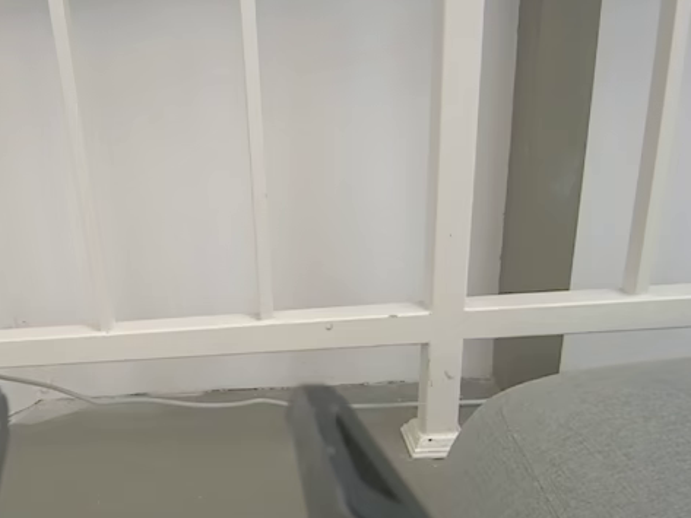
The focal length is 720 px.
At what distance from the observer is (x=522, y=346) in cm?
107.9

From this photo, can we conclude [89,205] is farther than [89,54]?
No

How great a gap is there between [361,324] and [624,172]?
1.382 ft

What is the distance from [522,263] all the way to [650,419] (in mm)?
635

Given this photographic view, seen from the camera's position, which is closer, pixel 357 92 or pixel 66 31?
pixel 66 31

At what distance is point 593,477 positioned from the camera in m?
0.435

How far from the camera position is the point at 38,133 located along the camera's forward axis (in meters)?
0.970

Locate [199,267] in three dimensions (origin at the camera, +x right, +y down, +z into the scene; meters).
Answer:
(-0.213, 0.011, 1.079)

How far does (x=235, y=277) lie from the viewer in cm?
109.1

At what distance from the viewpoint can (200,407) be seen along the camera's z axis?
3.369 ft

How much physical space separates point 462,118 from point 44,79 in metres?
0.546

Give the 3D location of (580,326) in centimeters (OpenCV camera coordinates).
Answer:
(25.2, 7.9, 89.6)

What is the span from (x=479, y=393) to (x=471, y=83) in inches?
17.30

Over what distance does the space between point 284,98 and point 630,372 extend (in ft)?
2.080

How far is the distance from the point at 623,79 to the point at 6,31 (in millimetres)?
785

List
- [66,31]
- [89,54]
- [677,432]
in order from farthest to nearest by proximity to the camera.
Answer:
[89,54], [66,31], [677,432]

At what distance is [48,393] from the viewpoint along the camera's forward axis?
3.495ft

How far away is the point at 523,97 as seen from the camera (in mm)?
1057

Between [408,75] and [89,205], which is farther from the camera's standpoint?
[408,75]

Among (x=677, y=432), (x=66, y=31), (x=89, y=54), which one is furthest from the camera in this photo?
(x=89, y=54)

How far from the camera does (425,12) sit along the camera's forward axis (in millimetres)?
1022

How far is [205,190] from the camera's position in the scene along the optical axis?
41.30 inches

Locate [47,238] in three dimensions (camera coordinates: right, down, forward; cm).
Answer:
(-43.2, -3.8, 101.1)
